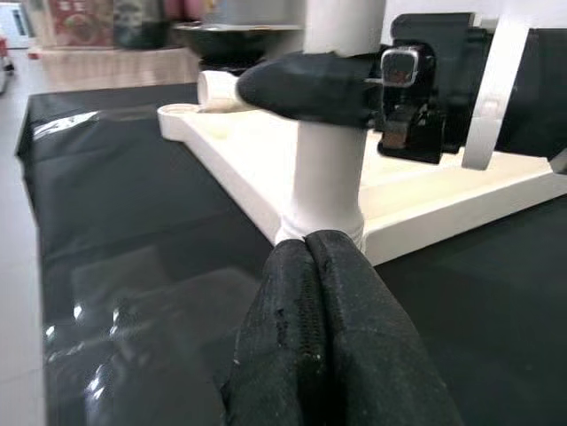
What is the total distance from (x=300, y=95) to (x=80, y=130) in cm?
41.4

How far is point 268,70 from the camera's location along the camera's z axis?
0.153 meters

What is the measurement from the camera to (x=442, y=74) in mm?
130

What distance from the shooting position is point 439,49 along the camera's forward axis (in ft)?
0.426

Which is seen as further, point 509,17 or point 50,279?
point 50,279

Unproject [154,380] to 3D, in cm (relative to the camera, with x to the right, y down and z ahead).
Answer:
(-6.7, 8.5, 18.0)

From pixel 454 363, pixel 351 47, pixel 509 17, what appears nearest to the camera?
pixel 509 17

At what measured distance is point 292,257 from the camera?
3.16 inches

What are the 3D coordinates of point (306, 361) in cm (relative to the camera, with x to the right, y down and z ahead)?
(0.3, 2.4, 5.7)

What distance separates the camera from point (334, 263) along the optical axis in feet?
0.244

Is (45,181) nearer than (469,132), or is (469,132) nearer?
(469,132)

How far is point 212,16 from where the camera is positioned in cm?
102.7

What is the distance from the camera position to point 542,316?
0.221 meters

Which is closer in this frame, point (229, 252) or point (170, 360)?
point (170, 360)

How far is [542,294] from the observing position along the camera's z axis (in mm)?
238

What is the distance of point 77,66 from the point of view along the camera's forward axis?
1029 millimetres

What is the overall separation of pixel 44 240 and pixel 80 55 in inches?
38.43

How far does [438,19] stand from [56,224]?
307mm

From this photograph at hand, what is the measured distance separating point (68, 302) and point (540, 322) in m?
0.294

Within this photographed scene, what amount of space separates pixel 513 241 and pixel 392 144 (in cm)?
20.1

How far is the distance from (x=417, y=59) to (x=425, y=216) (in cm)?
14.5

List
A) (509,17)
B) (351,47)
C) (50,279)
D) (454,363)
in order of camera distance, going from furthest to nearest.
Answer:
(50,279) → (454,363) → (351,47) → (509,17)

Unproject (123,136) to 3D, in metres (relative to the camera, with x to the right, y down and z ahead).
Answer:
(-0.206, -0.096, 0.452)
